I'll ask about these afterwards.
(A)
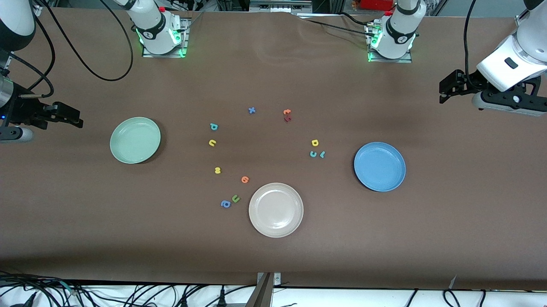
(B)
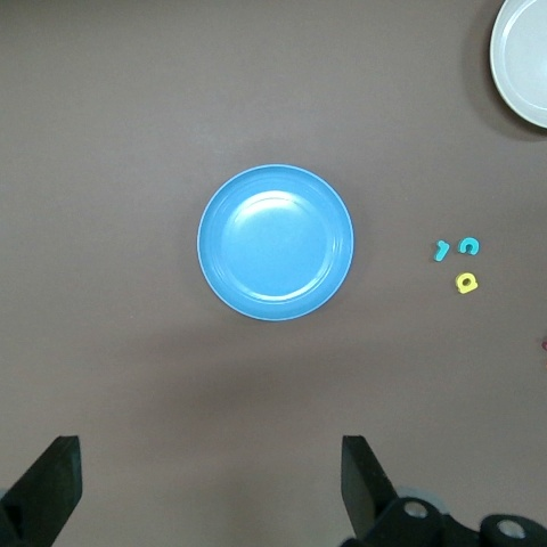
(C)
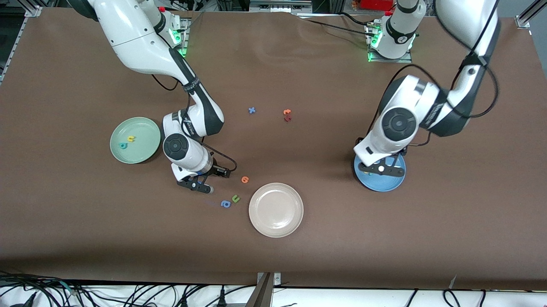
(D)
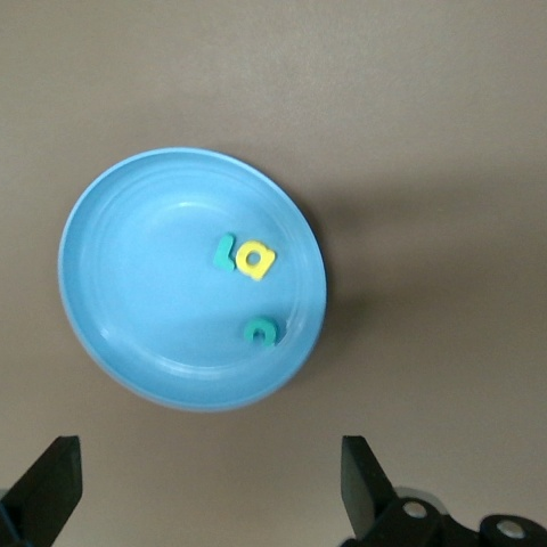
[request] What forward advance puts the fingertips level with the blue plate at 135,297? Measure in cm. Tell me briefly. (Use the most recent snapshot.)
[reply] About 18.4 cm.
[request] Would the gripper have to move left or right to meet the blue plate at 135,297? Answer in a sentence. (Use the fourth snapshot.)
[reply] It's left for the blue plate at 135,297.
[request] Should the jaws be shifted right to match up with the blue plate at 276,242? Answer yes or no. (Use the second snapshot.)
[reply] Yes.
